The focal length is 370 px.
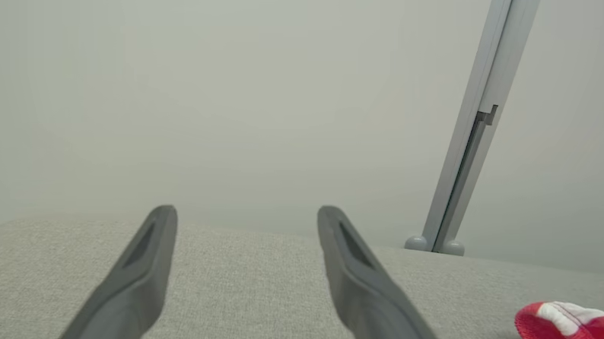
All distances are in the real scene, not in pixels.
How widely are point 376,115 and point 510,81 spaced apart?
218mm

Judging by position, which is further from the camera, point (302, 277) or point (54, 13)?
point (54, 13)

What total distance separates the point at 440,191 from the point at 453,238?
4.23 inches

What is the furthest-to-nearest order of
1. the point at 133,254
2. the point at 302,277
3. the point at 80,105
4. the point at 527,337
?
1. the point at 80,105
2. the point at 302,277
3. the point at 527,337
4. the point at 133,254

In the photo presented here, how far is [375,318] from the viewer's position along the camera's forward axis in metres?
0.07

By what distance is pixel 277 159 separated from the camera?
2.329 ft

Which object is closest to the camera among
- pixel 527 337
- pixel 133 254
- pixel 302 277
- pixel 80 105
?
pixel 133 254

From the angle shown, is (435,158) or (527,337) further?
(435,158)

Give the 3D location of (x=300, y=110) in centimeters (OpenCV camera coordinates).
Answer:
(-0.4, -10.4, 68.0)

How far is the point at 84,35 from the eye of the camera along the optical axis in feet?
2.08

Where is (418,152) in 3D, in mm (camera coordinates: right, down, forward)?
(207, -29, 704)

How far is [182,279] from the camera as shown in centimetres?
32.7

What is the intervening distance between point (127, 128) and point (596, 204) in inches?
34.96

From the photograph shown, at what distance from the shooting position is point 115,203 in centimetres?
74.7

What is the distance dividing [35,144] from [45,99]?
0.10 m

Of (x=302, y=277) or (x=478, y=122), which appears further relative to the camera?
(x=478, y=122)

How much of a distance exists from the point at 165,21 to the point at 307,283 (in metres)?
0.52

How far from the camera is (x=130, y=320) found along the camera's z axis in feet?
0.22

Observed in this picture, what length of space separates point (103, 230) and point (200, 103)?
335mm

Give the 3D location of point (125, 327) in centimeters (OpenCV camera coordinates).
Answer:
(-3.3, 3.0, 6.6)

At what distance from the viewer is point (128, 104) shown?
0.68 meters

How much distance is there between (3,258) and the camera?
1.075 feet

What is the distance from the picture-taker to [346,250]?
8.5 cm
